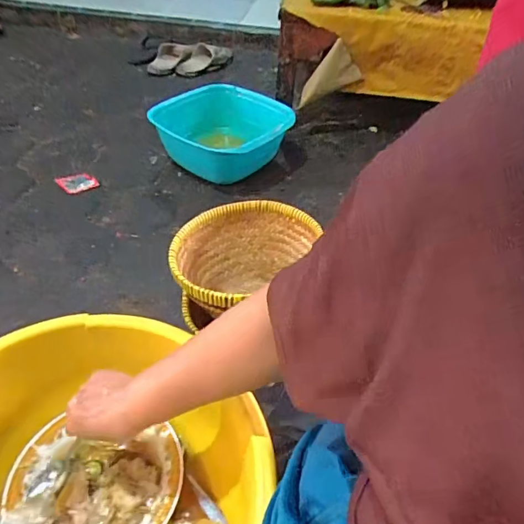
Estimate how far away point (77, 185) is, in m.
1.105
